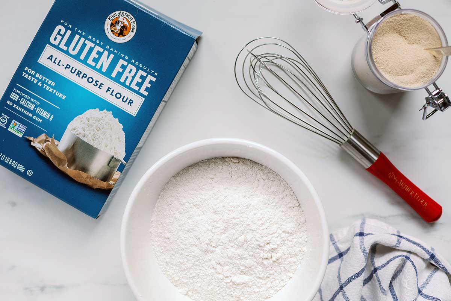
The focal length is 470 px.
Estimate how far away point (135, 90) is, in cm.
48.1
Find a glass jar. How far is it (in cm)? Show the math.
Pixel: (370, 67)
Edges: (356, 76), (442, 29)
Span in the image = sqrt((442 - 356)^2 + (76 - 29)^2) = 98 px
Physical span ≈ 9.7 cm
Distance = focal length * physical span / span in the image = 470 * 9.7 / 98 = 46.5 cm
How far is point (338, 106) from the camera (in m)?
0.510
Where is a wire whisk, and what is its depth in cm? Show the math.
Pixel: (315, 110)
Edges: (243, 47), (438, 217)
Span in the image = sqrt((438 - 243)^2 + (217 - 47)^2) = 259 px
Physical span ≈ 27.8 cm
Distance = focal length * physical span / span in the image = 470 * 27.8 / 259 = 50.4 cm
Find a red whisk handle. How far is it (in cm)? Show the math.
Pixel: (405, 189)
Edges: (374, 162), (439, 217)
Span in the image = sqrt((439 - 374)^2 + (217 - 162)^2) = 85 px
Physical span ≈ 8.9 cm
Distance = focal length * physical span / span in the image = 470 * 8.9 / 85 = 49.2 cm
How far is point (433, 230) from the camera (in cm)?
51.6
